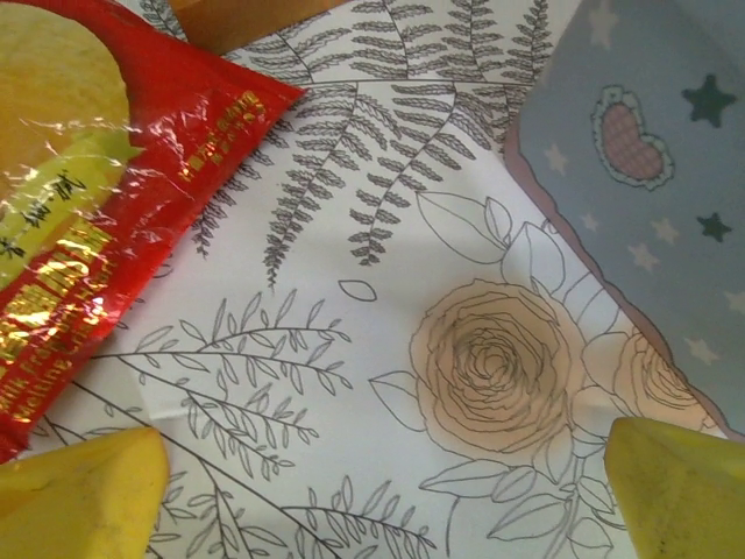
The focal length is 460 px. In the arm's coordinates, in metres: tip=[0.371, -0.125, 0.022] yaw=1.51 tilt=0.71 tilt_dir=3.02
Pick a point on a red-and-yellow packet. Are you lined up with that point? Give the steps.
Red-and-yellow packet: pixel (106, 233)
Spot straight below the gripper: (383, 443)
Offset right in the picture: about -0.058 m
Offset up in the picture: about 0.044 m
Picture right, in the arm's axes = (cos(yaw), sin(yaw)) = (cos(1.51), sin(1.51)) = (0.061, 0.998)
Picture up, in the arm's axes = (-sin(yaw), cos(yaw)) = (-0.998, 0.061)
Move = offset right * picture right + offset up * picture up = -0.058 * (0.061, 0.998) + 0.044 * (-0.998, 0.061) = (-0.047, -0.055) m
Goal = tip + move = (0.371, -0.125) + (-0.047, -0.055) = (0.324, -0.180) m
Distance to move = sqrt((-0.047)^2 + (-0.055)^2) = 0.072 m
Lined up (within 0.02 m)? 0.072 >= 0.02, so no
